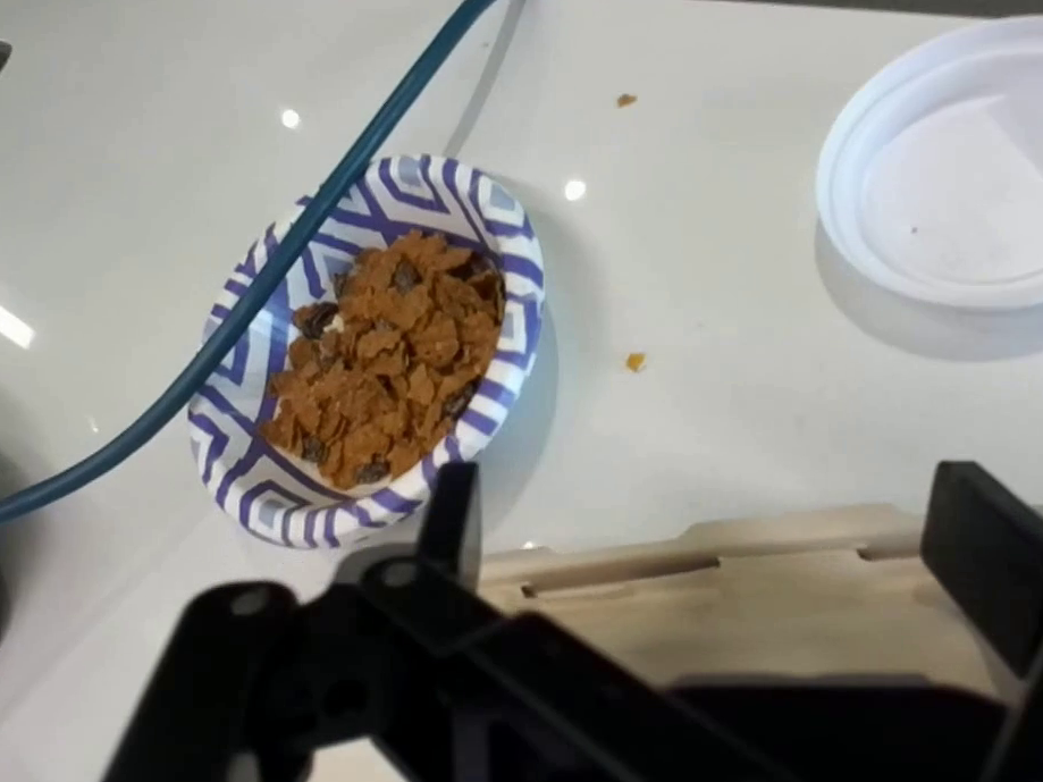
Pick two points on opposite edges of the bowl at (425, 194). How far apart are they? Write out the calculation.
Physical size ≈ 14.2 cm
Edge pixels: (255, 534), (509, 194)
Size in the image = √((509 − 255)² + (534 − 194)²) = 424 px
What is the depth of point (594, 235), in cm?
30.3
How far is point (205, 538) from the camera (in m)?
0.34
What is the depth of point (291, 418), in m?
0.32
